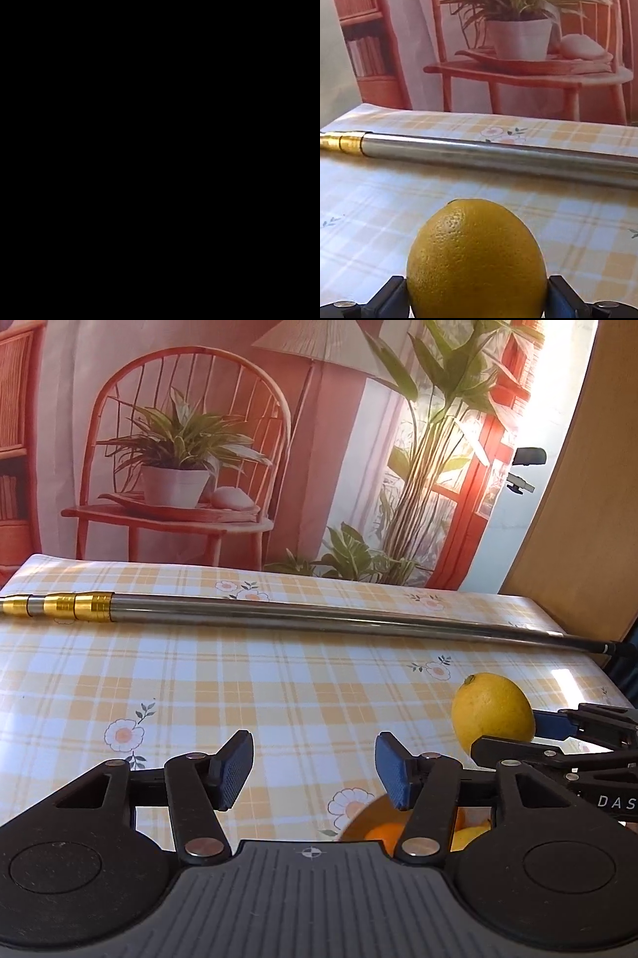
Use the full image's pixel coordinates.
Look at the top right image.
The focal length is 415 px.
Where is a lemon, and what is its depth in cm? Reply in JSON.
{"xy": [477, 275], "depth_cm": 11.7}
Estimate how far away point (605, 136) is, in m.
0.43
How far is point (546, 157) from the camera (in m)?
0.36
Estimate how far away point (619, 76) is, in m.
0.70
